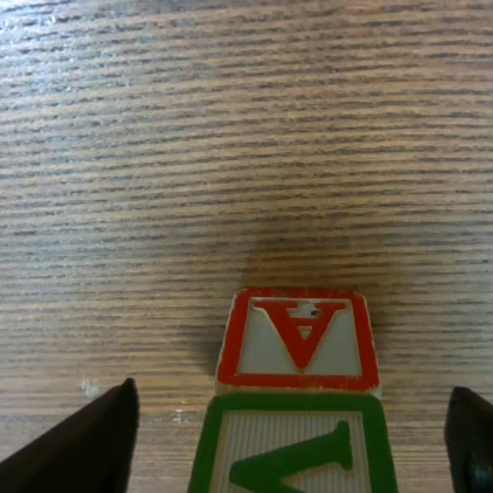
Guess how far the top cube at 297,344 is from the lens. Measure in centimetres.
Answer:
The camera is 9cm from the top cube at 297,344.
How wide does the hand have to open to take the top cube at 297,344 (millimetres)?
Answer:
My estimate is 29mm.
